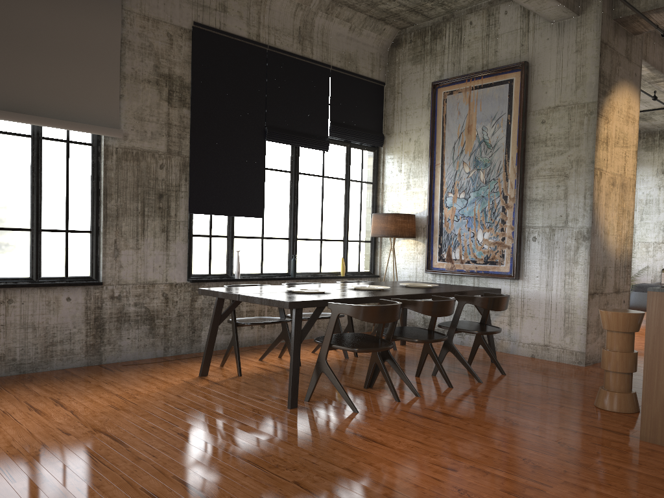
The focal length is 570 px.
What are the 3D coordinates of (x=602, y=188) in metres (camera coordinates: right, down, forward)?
(3.65, -1.07, 7.77)

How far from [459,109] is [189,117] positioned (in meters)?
4.16

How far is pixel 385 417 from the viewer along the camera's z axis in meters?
5.14

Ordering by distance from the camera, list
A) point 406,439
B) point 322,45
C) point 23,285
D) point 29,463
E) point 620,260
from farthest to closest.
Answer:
point 322,45
point 620,260
point 23,285
point 406,439
point 29,463

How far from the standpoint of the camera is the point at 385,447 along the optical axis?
14.4ft

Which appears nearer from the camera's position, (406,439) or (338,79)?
(406,439)

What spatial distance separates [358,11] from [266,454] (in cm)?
749

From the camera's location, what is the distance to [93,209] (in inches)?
271

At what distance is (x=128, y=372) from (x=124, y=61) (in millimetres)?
3715

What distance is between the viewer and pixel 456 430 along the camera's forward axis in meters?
4.86

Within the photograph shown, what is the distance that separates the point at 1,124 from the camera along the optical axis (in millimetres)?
6181

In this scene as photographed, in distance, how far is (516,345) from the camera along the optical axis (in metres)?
8.40

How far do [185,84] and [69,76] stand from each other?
1.49 meters

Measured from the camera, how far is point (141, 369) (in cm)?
673

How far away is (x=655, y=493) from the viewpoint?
3.70 meters

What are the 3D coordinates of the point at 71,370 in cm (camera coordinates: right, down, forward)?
(-299, 118, 659)

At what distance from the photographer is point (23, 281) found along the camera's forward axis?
637 cm

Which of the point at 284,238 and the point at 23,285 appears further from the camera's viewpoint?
the point at 284,238

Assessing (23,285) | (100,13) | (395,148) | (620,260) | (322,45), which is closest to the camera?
(23,285)

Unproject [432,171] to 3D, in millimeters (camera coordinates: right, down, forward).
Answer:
(1660, -1581, 9460)

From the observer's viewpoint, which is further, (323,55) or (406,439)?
(323,55)

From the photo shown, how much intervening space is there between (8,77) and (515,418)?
6.18 m

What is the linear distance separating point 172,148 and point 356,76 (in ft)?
12.2
